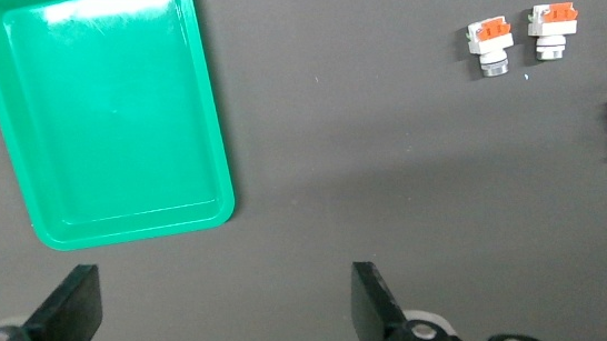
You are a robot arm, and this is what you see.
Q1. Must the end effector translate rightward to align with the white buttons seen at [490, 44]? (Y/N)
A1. Y

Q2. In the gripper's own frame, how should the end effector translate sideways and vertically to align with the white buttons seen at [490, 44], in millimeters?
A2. The gripper should go 275 millimeters to the right and 129 millimeters up.

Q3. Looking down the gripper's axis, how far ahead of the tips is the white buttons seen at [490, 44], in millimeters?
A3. Estimated 329 millimeters.

